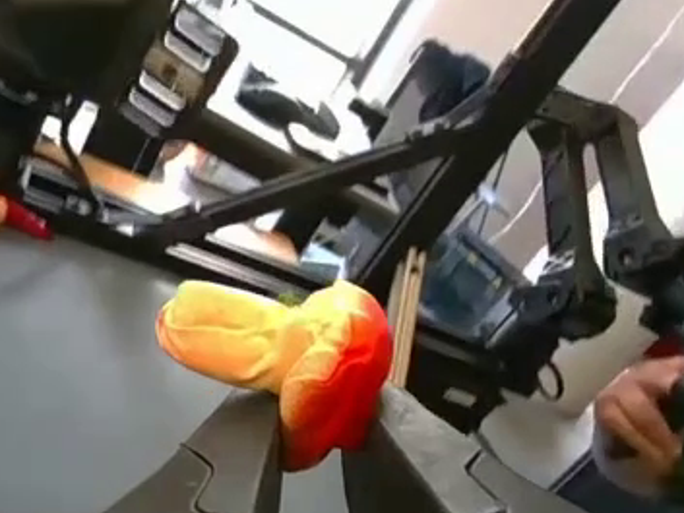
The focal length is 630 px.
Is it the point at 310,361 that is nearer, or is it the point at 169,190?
the point at 310,361

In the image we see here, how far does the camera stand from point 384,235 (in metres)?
0.611

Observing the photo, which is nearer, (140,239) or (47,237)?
(47,237)

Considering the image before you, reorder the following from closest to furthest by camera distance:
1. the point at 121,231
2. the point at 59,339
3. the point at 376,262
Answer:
the point at 59,339 < the point at 121,231 < the point at 376,262

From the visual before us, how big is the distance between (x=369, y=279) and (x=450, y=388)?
0.180 m

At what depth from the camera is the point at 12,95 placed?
0.422 meters

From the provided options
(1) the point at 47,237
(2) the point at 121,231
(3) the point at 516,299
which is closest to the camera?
(1) the point at 47,237

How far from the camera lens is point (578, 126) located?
0.697 metres

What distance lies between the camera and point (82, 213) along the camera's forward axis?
0.480 m

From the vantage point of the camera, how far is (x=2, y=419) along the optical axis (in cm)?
30.3

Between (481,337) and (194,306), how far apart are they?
723 millimetres

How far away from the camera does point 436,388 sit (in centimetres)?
70.0

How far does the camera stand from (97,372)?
0.373 m

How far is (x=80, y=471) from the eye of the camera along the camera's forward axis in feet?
1.005

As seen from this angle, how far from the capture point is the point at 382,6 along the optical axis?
9.717ft

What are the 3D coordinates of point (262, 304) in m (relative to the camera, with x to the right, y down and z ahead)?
(-0.012, 0.007, 0.096)

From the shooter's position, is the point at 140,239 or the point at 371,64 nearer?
the point at 140,239

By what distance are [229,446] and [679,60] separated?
320.9 centimetres

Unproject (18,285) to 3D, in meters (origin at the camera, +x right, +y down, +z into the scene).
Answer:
(-0.218, 0.019, 0.396)

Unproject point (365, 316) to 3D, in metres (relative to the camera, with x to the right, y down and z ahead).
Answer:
(0.003, 0.009, 0.094)

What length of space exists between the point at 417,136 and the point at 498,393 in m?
0.341

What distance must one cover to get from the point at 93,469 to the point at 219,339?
0.267 m

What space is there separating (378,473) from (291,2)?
10.199ft
